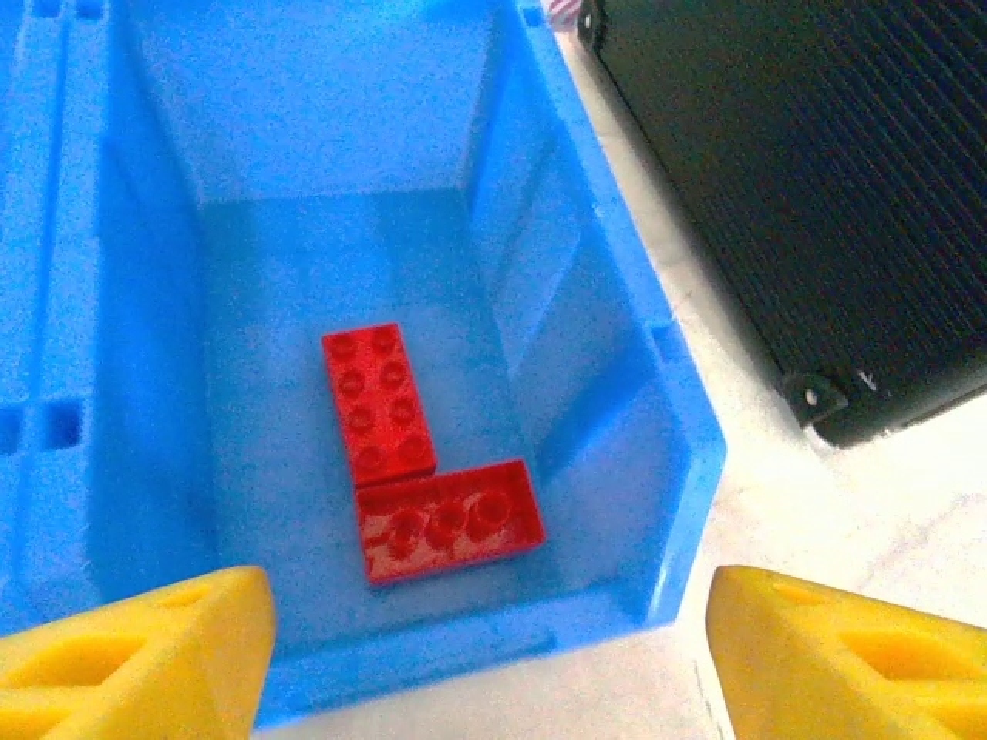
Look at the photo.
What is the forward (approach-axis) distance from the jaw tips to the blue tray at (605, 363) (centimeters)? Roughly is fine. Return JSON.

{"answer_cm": 10}

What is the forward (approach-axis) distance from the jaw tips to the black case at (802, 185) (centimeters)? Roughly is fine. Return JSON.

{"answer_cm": 19}

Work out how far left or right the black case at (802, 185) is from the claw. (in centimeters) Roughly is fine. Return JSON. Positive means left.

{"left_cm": -13}

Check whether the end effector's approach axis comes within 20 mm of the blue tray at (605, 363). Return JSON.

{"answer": false}

